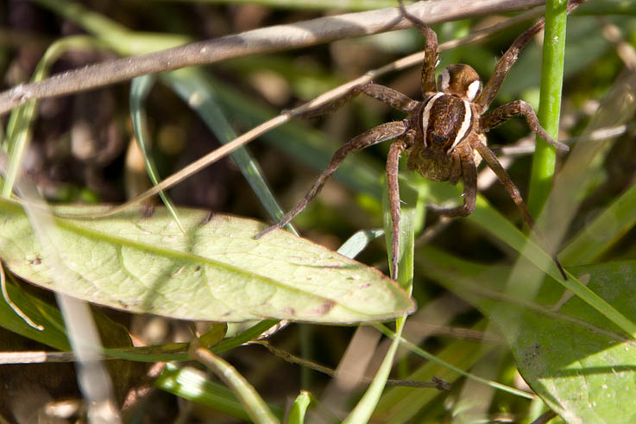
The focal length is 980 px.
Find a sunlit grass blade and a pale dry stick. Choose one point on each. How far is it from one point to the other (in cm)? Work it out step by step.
Sunlit grass blade: pixel (143, 137), depth ~ 13.4 cm
Pale dry stick: pixel (299, 112), depth ~ 13.2 cm
Gap across the image ~ 2.2 cm
Depth gap = 13.4 - 13.2 = 0.2 cm
Distance = sqrt(gap across the image**2 + depth gap**2) = sqrt(2.2**2 + 0.2**2) = 2.2 cm
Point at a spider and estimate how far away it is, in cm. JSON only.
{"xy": [443, 127], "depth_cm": 13.4}
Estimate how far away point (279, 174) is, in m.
0.17
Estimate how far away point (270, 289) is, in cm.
10.6
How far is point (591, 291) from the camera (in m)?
0.11
